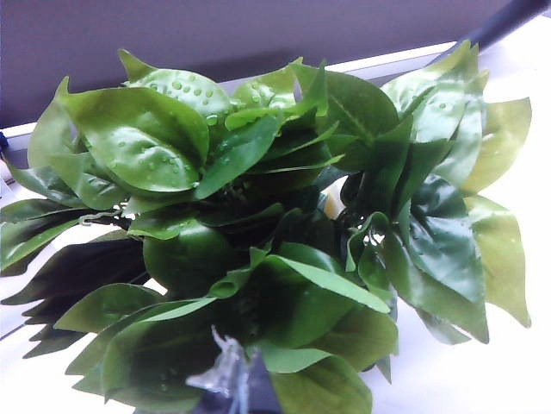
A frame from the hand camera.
Prompt: Can you estimate how far pixel x=32, y=167 is from the wet leaves near x=259, y=216 in centimetres? Round it. Spell it out.
Response: fifteen centimetres

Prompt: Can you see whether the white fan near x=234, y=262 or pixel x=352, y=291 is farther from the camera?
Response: not found

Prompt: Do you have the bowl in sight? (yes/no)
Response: no

Prompt: So how far away from us is pixel x=325, y=274 in this picture in centimetres? Round it. Spell it out.
Response: fifteen centimetres

